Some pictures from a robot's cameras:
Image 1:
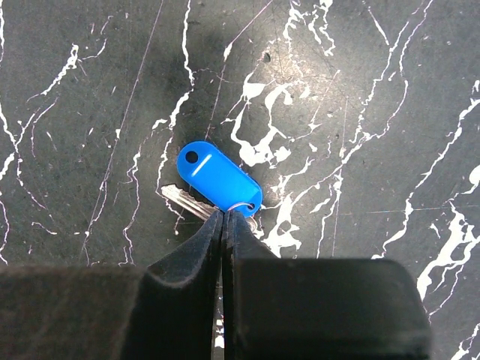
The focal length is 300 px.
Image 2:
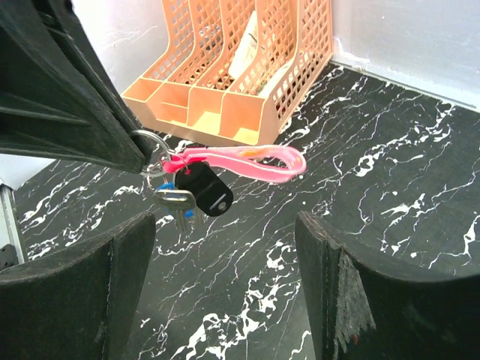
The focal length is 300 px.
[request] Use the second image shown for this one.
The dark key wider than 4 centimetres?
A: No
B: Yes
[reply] A
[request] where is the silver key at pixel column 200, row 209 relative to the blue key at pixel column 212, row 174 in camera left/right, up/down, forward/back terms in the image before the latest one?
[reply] left 0.8 centimetres, down 1.8 centimetres, forward 1.4 centimetres
